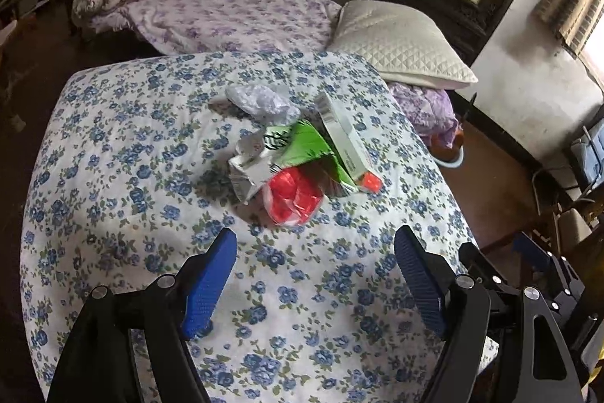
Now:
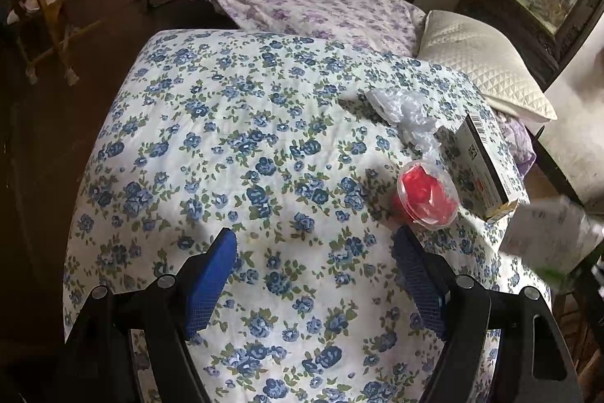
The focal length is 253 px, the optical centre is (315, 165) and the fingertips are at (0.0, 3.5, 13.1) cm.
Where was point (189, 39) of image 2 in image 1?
[94, 76]
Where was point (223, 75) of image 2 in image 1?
[117, 103]
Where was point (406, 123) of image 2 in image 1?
[266, 114]
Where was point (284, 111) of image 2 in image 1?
[161, 124]
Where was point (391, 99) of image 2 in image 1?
[243, 94]
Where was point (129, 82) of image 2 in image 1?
[51, 122]
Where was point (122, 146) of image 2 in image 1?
[48, 174]
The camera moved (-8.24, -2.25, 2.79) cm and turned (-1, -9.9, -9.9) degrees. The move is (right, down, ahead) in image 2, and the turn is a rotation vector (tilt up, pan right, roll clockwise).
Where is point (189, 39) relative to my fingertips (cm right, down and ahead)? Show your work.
In image 1: (94, 76)
Lens distortion: too large to triangulate
Depth ≈ 23.8 cm
Right of the camera ≈ -14.5 cm
Down from the camera ≈ -14.4 cm
Offset = (right, down, depth) − fingertips = (-14.5, -14.4, 23.8) − (0.0, 3.5, 13.1) = (-14.5, -17.9, 10.7) cm
Between the fingers? no
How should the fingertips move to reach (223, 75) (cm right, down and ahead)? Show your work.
In image 1: (117, 103)
Lens distortion: too large to triangulate
Depth ≈ 22.6 cm
Right of the camera ≈ -9.1 cm
Down from the camera ≈ -8.8 cm
Offset = (right, down, depth) − fingertips = (-9.1, -8.8, 22.6) − (0.0, 3.5, 13.1) = (-9.1, -12.3, 9.5) cm
Between the fingers? no
